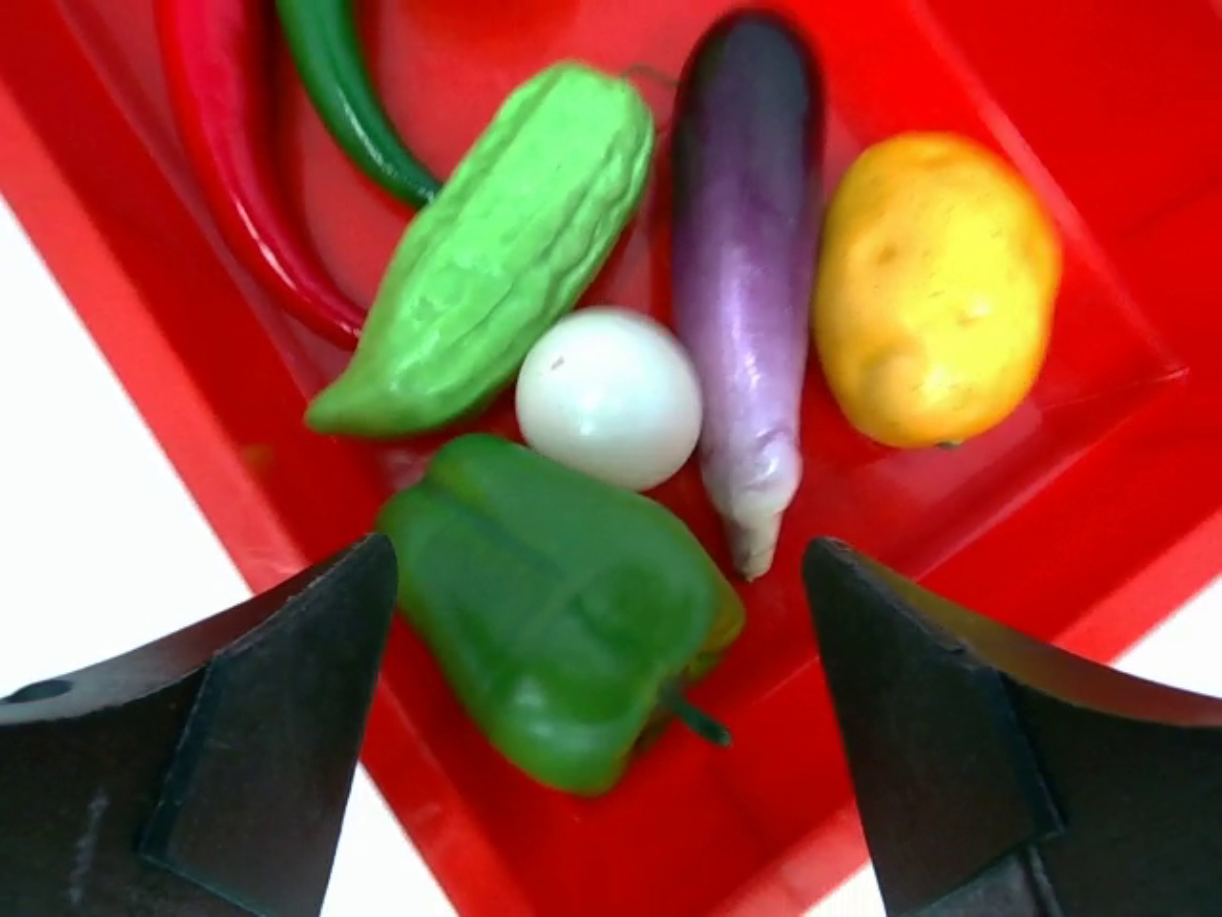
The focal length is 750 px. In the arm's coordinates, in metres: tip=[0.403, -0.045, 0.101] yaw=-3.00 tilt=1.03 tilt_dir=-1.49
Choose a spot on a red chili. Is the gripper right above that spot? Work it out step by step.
Red chili: at (230, 172)
Spot straight below the gripper: (596, 564)
Offset right in the image ≈ -0.107 m
Offset up in the image ≈ 0.112 m
Image right, in the arm's axes = (cos(yaw), sin(yaw)) = (cos(-3.00), sin(-3.00)) = (-0.990, -0.141)
Image up, in the arm's axes = (-sin(yaw), cos(yaw)) = (0.141, -0.990)
Move = offset right × image right + offset up × image up = -0.107 × (-0.990, -0.141) + 0.112 × (0.141, -0.990) = (0.122, -0.096) m
New position = tip + move = (0.403, -0.045) + (0.122, -0.096) = (0.525, -0.141) m
Length of the move = √(0.122² + (-0.096)²) = 0.155 m
Lined up (within 0.02 m)? 0.155 ≥ 0.02, so no
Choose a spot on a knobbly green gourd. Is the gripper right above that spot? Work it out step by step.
Knobbly green gourd: at (503, 239)
Spot straight below the gripper: (596, 564)
Offset right in the image ≈ -0.025 m
Offset up in the image ≈ 0.083 m
Image right, in the arm's axes = (cos(yaw), sin(yaw)) = (cos(-3.00), sin(-3.00)) = (-0.990, -0.141)
Image up, in the arm's axes = (-sin(yaw), cos(yaw)) = (0.141, -0.990)
Move = offset right × image right + offset up × image up = -0.025 × (-0.990, -0.141) + 0.083 × (0.141, -0.990) = (0.036, -0.079) m
New position = tip + move = (0.403, -0.045) + (0.036, -0.079) = (0.439, -0.124) m
Length of the move = √(0.036² + (-0.079)²) = 0.087 m
Lined up (within 0.02 m)? 0.087 ≥ 0.02, so no
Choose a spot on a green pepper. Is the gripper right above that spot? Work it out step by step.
Green pepper: at (554, 602)
Spot straight below the gripper: (596, 564)
Offset right in the image ≈ -0.009 m
Offset up in the image ≈ -0.009 m
Image right, in the arm's axes = (cos(yaw), sin(yaw)) = (cos(-3.00), sin(-3.00)) = (-0.990, -0.141)
Image up, in the arm's axes = (-sin(yaw), cos(yaw)) = (0.141, -0.990)
Move = offset right × image right + offset up × image up = -0.009 × (-0.990, -0.141) + (-0.009) × (0.141, -0.990) = (0.008, 0.010) m
New position = tip + move = (0.403, -0.045) + (0.008, 0.010) = (0.411, -0.035) m
Length of the move = √(0.008² + 0.010²) = 0.013 m
Lined up (within 0.02 m)? 0.013 < 0.02, so yes
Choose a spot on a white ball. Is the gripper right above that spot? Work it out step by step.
White ball: at (611, 396)
Spot straight below the gripper: (596, 564)
Offset right in the image ≈ 0.004 m
Offset up in the image ≈ 0.043 m
Image right, in the arm's axes = (cos(yaw), sin(yaw)) = (cos(-3.00), sin(-3.00)) = (-0.990, -0.141)
Image up, in the arm's axes = (-sin(yaw), cos(yaw)) = (0.141, -0.990)
Move = offset right × image right + offset up × image up = 0.004 × (-0.990, -0.141) + 0.043 × (0.141, -0.990) = (0.002, -0.043) m
New position = tip + move = (0.403, -0.045) + (0.002, -0.043) = (0.405, -0.088) m
Length of the move = √(0.002² + (-0.043)²) = 0.043 m
Lined up (within 0.02 m)? 0.043 ≥ 0.02, so no
